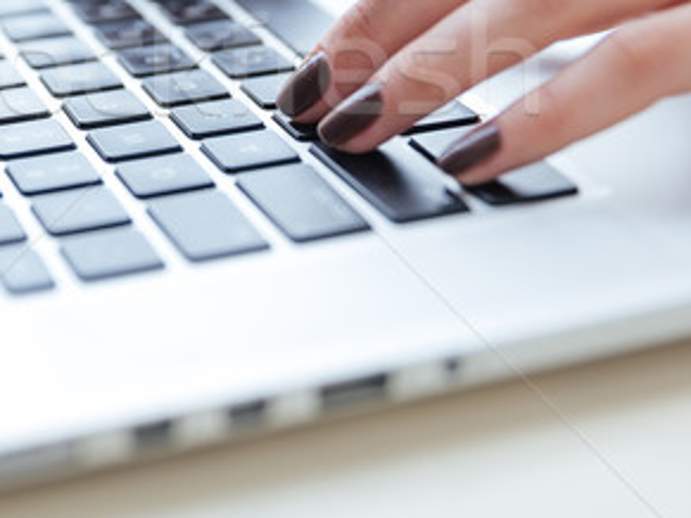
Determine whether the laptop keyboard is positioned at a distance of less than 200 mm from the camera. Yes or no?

No.

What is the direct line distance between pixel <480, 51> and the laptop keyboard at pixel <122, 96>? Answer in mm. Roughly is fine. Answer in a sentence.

Taking depth into account, pixel <480, 51> and the laptop keyboard at pixel <122, 96> are 83 mm apart.

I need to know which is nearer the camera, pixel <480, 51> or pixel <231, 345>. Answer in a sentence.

Of the two, pixel <480, 51> and pixel <231, 345>, the one nearest the camera is pixel <231, 345>.

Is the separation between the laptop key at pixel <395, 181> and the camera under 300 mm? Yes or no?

No.

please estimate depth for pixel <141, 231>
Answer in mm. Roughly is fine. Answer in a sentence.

The camera's distance to pixel <141, 231> comes out to 385 mm.

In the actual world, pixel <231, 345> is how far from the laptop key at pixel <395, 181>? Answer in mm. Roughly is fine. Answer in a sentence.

The actual distance between pixel <231, 345> and the laptop key at pixel <395, 181> is close to 66 mm.

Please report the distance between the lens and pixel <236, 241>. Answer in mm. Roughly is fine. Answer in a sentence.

The distance from the camera to pixel <236, 241> is 382 mm.

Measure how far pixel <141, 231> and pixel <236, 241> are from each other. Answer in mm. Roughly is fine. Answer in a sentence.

The segment joining pixel <141, 231> and pixel <236, 241> has a length of 19 mm.

